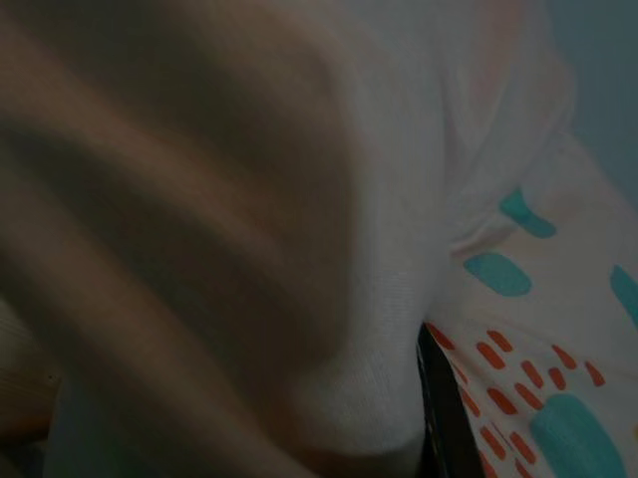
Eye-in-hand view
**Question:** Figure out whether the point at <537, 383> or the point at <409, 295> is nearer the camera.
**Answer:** The point at <409, 295>

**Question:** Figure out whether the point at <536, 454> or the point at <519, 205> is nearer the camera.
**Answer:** The point at <536, 454>

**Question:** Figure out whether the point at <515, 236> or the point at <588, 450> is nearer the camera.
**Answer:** The point at <588, 450>

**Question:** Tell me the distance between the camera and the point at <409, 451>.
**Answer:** 6.1 centimeters

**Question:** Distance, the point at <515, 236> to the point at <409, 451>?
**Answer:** 8.7 centimeters

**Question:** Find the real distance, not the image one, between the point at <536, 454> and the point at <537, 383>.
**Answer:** 1.8 centimeters

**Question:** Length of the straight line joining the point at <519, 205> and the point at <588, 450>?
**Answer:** 6.8 centimeters

